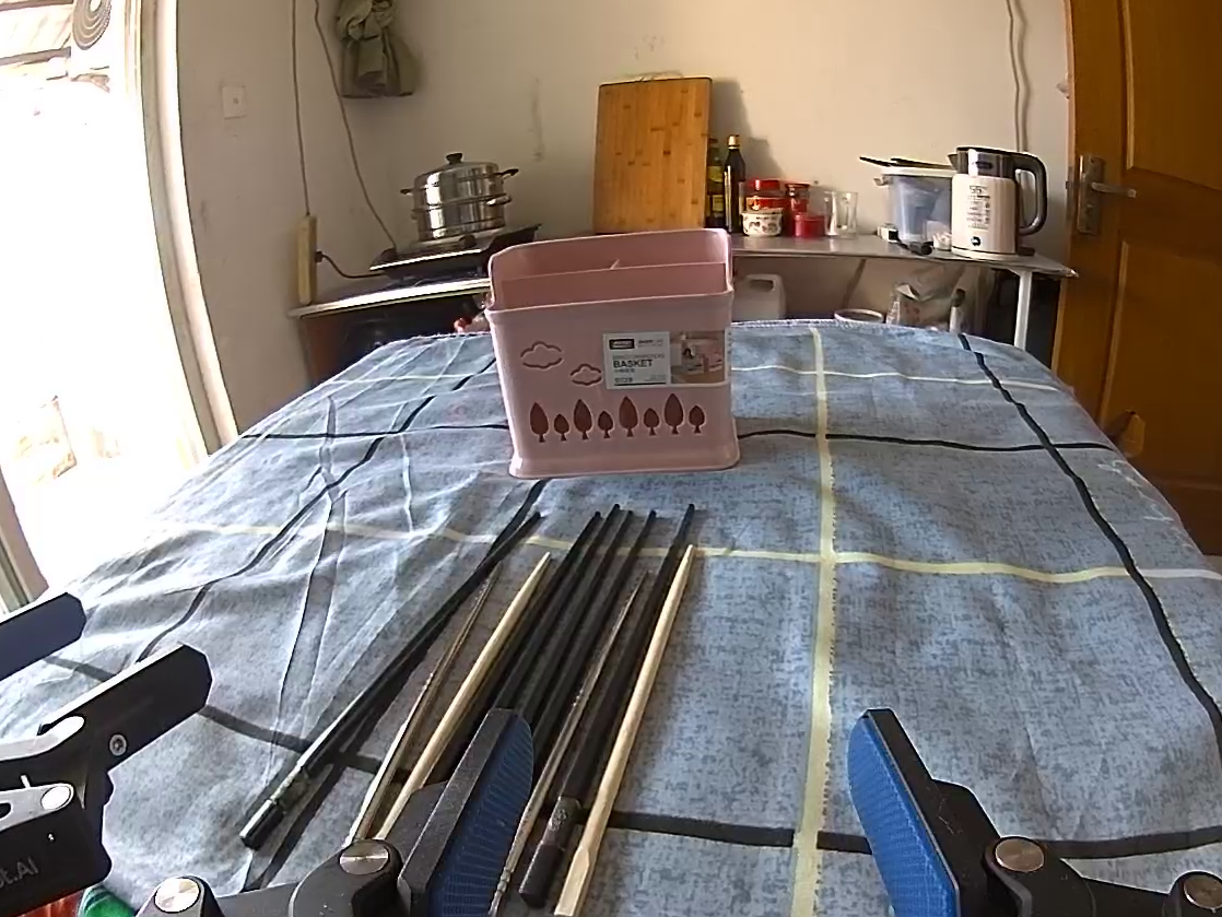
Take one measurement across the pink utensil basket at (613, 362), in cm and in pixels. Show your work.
Real span ≈ 13.9 cm
Opposite edges: (496, 359), (728, 348)
Span in the image = √((728 - 496)² + (359 - 348)²) = 232 px
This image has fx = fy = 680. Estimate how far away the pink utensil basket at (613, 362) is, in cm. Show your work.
Distance from the camera = focal length · real span / span in the image = 680 · 13.9 / 232 = 40.7 cm
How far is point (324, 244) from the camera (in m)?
1.49
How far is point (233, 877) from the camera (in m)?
0.17
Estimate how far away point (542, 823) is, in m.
0.20
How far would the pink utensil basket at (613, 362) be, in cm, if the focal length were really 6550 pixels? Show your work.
Distance from the camera = focal length · real span / span in the image = 6550 · 13.9 / 232 = 392.4 cm
